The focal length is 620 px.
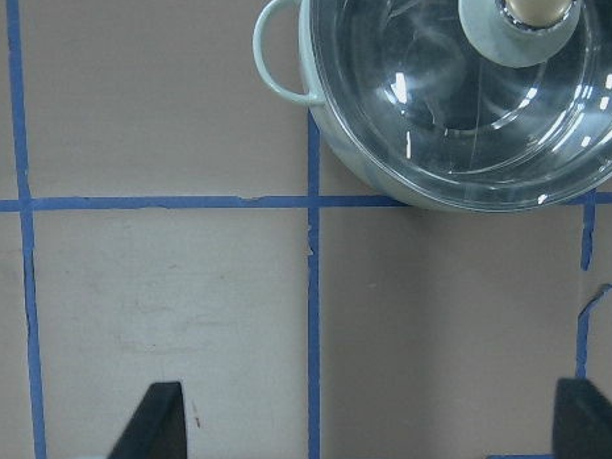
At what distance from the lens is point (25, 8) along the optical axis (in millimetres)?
500

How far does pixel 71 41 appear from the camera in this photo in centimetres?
50.3

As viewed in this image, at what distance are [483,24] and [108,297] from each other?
36.5cm

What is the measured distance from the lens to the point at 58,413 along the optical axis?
532mm

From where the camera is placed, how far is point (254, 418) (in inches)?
21.09

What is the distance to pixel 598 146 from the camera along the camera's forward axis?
0.397m

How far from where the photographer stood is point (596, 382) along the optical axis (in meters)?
0.540

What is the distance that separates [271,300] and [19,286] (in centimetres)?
21.1

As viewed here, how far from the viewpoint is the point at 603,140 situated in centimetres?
39.8

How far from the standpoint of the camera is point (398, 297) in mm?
528

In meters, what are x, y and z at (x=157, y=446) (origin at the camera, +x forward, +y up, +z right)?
(0.121, -0.043, -0.029)

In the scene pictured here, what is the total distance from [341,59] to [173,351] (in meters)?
0.289

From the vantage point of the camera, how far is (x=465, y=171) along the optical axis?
0.465 metres

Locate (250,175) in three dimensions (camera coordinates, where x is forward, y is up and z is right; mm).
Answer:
(516, 45, -46)

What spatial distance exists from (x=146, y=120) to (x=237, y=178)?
8.7 centimetres

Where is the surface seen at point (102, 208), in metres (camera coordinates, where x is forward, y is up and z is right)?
(0.516, 0.017, -0.169)

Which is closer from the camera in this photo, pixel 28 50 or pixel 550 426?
pixel 28 50

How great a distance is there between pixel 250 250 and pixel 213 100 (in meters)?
0.127
